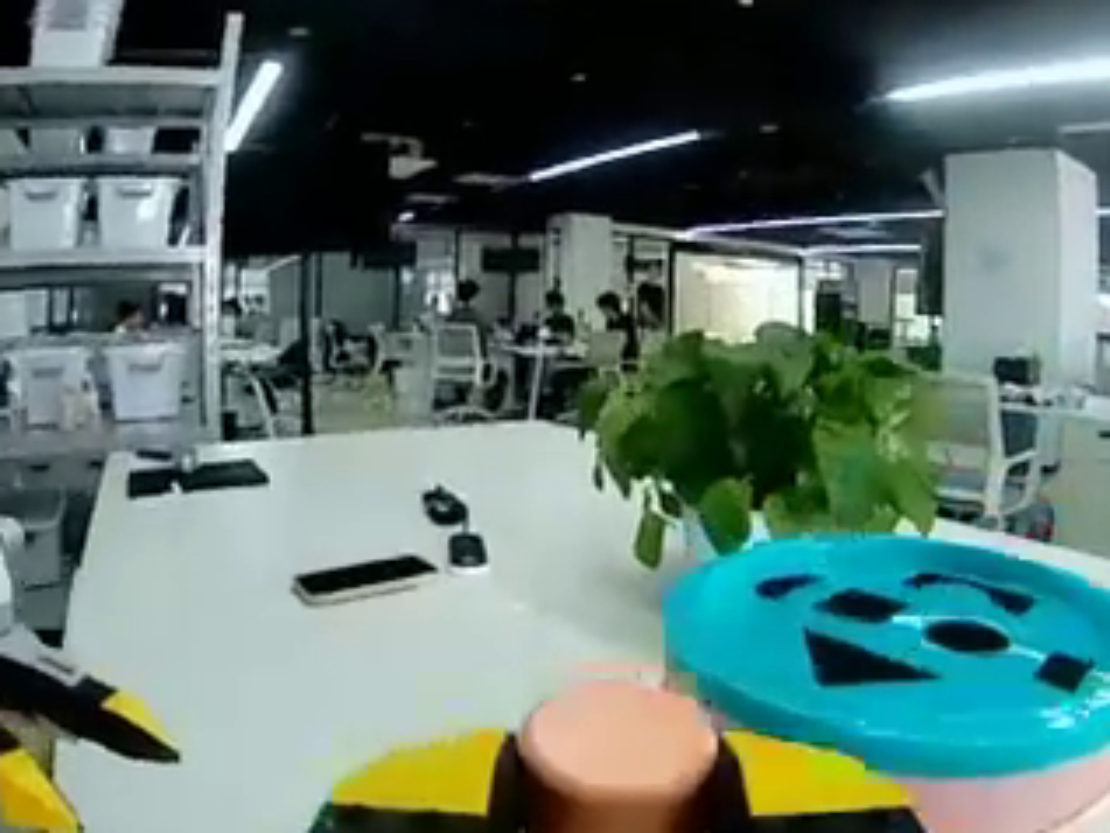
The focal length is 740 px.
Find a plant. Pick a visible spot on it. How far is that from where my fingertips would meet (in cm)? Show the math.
Where the fingertips would meet: at (647, 706), depth ≈ 12.8 cm
Plant: at (789, 428), depth ≈ 64.1 cm
Ahead = object depth − fingertip depth = 64.1 − 12.8 = 51.3 cm
Right of the fingertips ≈ 17.0 cm
Down from the fingertips ≈ -3.5 cm
Distance = √(ahead² + right² + down²) = √(51.3² + 17.0² + (-3.5)²) = 54.2 cm
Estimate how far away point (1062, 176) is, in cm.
395.3
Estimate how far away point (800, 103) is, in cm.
444.9
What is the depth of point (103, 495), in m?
1.097
